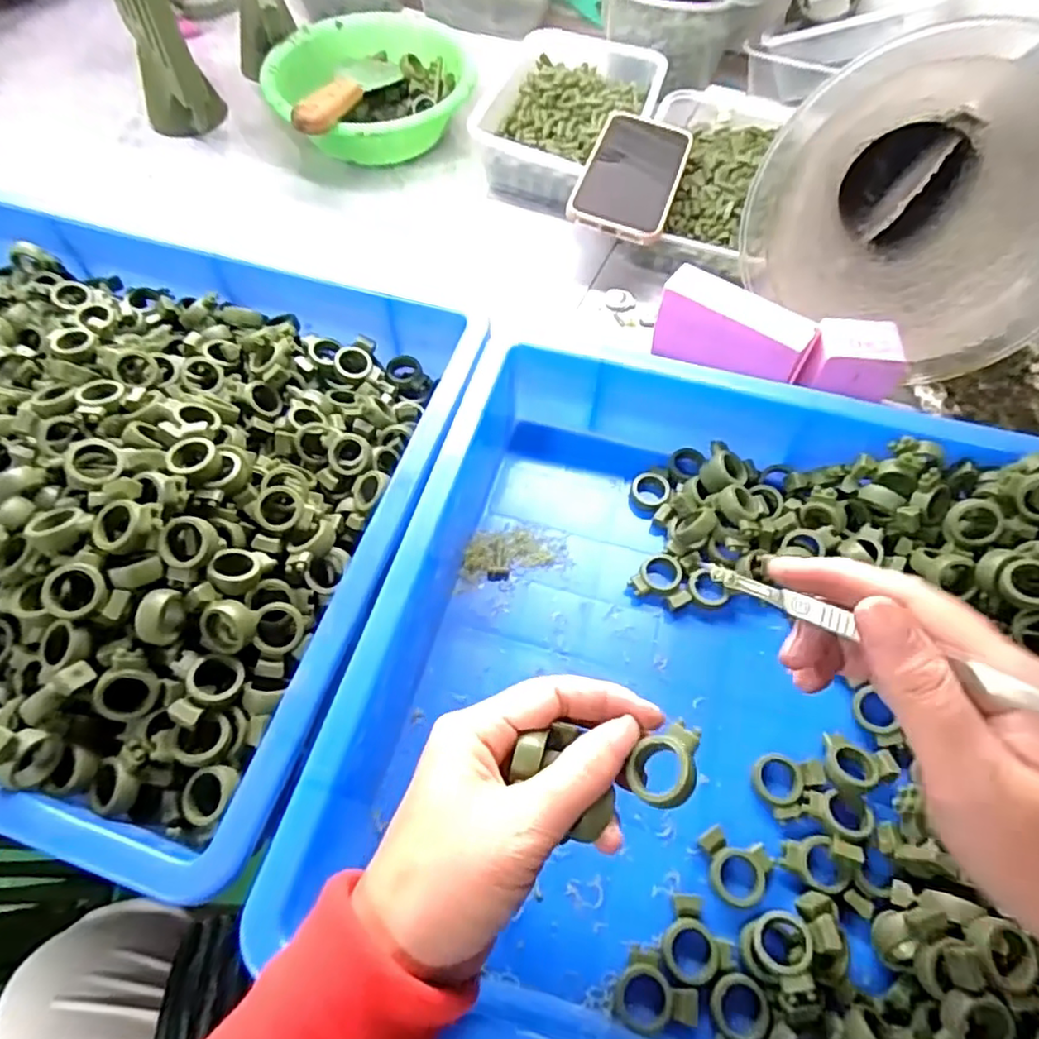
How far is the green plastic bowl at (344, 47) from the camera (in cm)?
64.9
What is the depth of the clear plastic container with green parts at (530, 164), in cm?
64.4
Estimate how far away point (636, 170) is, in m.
0.541
